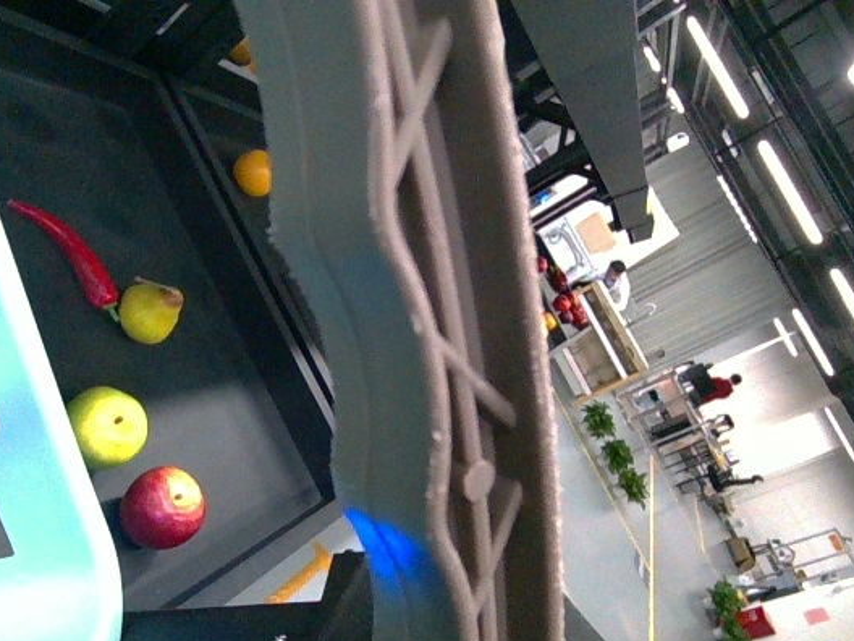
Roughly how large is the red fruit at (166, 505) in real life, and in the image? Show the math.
Real size ≈ 8.3 cm
Edges: (132, 540), (193, 478)
Size in pixels = sqrt((193 - 132)^2 + (540 - 478)^2) = 87 px
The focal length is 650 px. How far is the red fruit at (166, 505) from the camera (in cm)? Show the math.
Depth = focal length * real size / size in pixels = 650 * 8.3 / 87 = 62.0 cm
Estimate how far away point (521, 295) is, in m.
0.06
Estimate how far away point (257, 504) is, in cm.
82.6
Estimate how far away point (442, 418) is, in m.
0.06
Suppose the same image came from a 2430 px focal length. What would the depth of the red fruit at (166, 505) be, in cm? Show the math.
Depth = focal length * real size / size in pixels = 2430 * 8.3 / 87 = 231.8 cm
